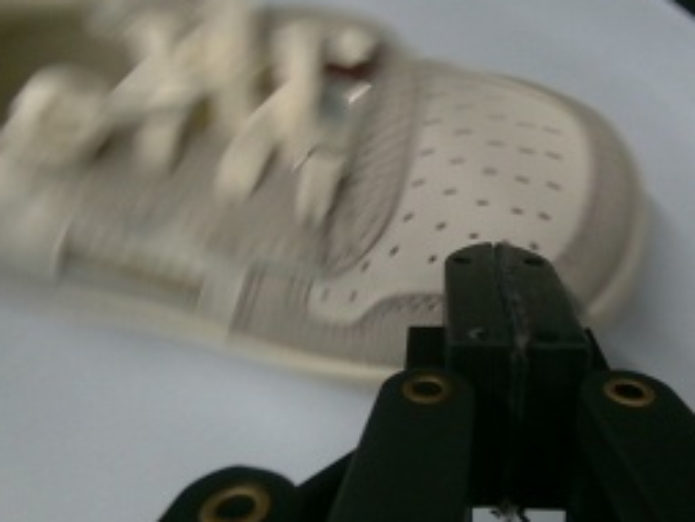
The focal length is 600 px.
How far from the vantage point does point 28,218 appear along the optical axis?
14.3cm

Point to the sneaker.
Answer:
(457, 177)

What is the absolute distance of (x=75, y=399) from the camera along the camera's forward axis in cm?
15.6

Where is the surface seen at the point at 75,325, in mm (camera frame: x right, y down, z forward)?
(-69, 16, 165)

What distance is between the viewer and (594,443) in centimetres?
6.4

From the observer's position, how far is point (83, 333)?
16.3 cm

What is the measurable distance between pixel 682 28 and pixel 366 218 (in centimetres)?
11.0

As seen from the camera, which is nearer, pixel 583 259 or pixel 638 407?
pixel 638 407

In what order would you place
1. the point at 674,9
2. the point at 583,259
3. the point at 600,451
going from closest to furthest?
the point at 600,451 → the point at 583,259 → the point at 674,9

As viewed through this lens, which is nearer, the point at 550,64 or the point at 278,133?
the point at 278,133

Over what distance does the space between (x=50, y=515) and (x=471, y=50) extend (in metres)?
0.159

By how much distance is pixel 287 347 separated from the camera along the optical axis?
137mm

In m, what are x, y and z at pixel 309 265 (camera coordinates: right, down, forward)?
(-0.008, 0.001, 0.134)

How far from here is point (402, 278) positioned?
0.358ft

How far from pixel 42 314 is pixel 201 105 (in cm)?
7.3

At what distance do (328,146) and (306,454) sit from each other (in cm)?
6.9

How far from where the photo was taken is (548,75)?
0.162m

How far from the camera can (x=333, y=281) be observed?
129 mm
